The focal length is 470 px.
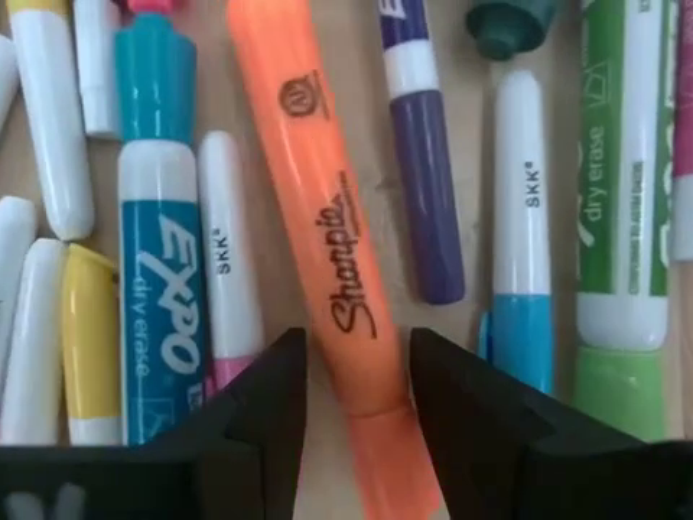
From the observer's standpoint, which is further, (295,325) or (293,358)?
(295,325)

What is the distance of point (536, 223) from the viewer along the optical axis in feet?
0.344

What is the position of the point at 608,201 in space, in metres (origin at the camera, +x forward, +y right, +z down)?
(0.102, 0.055, -0.012)

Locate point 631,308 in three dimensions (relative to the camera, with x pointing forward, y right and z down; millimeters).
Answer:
(100, 58, 10)

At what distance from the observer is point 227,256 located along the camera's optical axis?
0.102 metres

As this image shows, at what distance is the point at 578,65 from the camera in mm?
116

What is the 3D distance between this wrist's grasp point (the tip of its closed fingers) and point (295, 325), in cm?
1.6

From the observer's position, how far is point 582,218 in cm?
10.7

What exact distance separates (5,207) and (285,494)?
0.088 meters

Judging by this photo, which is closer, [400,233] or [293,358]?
[293,358]

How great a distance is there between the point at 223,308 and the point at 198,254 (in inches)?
0.50

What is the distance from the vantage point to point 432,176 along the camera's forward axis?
0.339 ft

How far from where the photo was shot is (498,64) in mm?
115

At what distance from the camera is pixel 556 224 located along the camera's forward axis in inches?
4.54

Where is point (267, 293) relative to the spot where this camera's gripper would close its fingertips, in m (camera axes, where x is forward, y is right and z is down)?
(0.002, -0.022, -0.011)

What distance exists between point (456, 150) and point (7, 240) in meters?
0.106

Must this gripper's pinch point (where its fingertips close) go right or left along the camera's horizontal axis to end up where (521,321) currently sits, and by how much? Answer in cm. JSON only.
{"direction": "right", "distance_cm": 3.5}

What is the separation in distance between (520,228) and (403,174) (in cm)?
2.8

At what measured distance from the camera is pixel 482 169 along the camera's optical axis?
11.5 centimetres

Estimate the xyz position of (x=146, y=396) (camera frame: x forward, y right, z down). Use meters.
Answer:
(0.093, -0.041, 0.028)

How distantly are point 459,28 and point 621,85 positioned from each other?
3.8 centimetres

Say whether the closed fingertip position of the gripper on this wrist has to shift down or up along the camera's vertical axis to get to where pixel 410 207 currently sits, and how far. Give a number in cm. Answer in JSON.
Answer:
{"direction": "up", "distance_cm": 3.1}

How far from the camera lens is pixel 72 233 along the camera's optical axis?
0.333 ft
